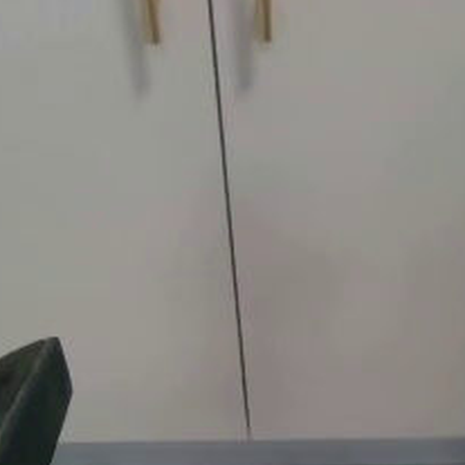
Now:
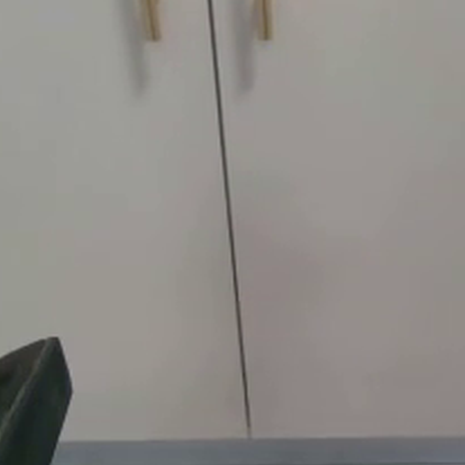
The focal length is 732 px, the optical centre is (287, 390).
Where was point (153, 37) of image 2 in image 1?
[154, 39]
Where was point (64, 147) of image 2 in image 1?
[64, 148]
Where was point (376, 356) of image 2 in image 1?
[375, 357]
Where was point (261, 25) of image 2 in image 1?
[262, 28]
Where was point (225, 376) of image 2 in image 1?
[225, 377]
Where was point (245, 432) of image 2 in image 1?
[245, 433]
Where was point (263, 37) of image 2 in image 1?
[264, 39]
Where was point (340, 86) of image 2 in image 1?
[340, 88]
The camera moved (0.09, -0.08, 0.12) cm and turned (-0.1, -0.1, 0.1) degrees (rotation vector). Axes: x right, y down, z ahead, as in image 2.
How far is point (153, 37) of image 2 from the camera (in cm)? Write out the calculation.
Same point in image 1: (154, 39)
Lens distortion: small
Without the rotation = (154, 39) rotated by (0.1, 0.1, -0.1) degrees = (155, 38)
Shift in x = 155 − 153 = 2 px, too small to triangulate
Depth by eye ≈ 55.5 cm
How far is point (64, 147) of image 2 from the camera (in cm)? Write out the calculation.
Same point in image 1: (64, 148)
Lens distortion: small
Without the rotation = (64, 148) rotated by (0.1, 0.1, -0.1) degrees = (65, 147)
Shift in x = 65 − 64 = 1 px, too small to triangulate
Depth by eye ≈ 63.3 cm
